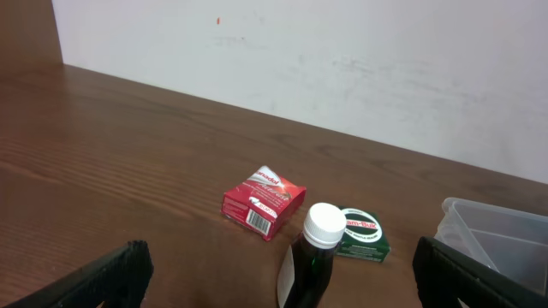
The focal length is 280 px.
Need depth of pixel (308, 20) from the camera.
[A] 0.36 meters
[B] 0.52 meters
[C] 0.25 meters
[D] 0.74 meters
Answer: B
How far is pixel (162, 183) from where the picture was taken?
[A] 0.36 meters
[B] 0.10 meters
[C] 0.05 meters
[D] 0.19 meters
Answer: A
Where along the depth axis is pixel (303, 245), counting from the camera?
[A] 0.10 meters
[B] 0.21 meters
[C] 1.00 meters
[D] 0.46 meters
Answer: B
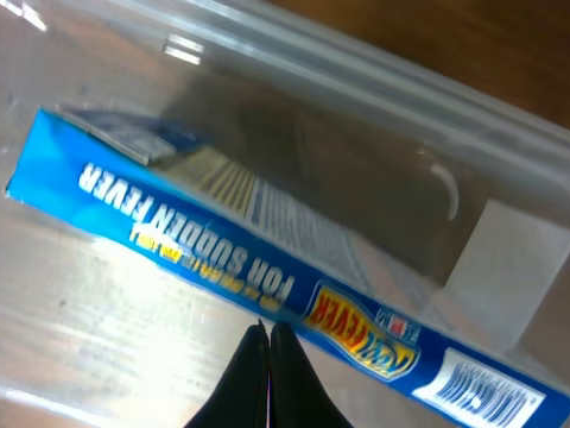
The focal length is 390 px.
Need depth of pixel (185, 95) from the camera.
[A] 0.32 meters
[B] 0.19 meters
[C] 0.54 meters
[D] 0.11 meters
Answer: B
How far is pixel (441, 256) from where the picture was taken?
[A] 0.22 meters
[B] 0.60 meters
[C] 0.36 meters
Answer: A
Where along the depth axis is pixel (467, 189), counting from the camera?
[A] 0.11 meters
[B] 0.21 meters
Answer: B
